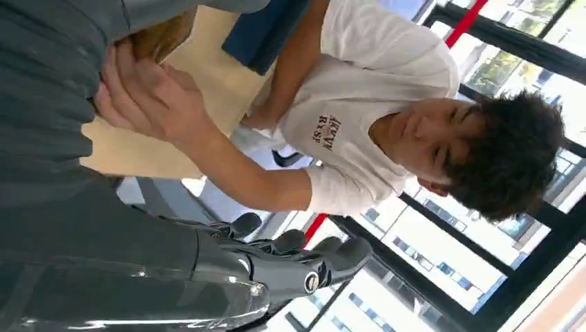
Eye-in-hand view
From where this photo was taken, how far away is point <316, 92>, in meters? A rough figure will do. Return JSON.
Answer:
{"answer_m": 0.69}
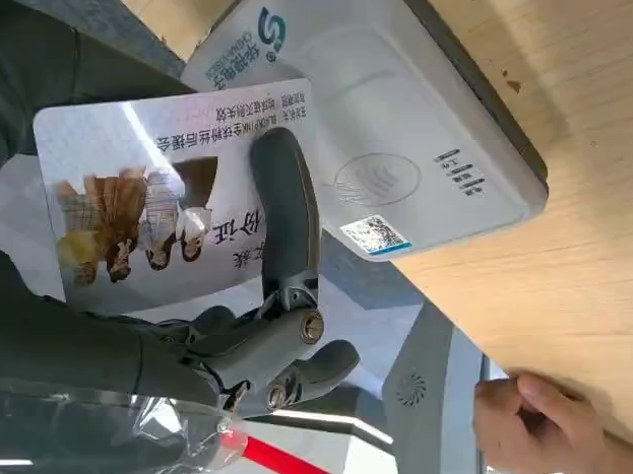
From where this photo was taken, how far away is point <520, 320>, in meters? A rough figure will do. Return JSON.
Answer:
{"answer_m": 0.29}
